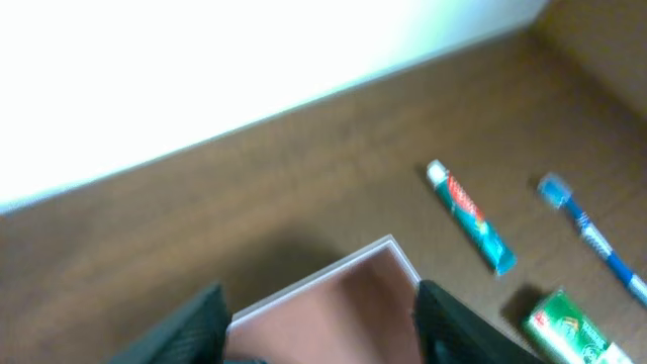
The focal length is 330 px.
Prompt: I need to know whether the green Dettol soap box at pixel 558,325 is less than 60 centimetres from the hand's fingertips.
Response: Yes

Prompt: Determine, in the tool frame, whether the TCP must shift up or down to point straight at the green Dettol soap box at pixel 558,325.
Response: Down

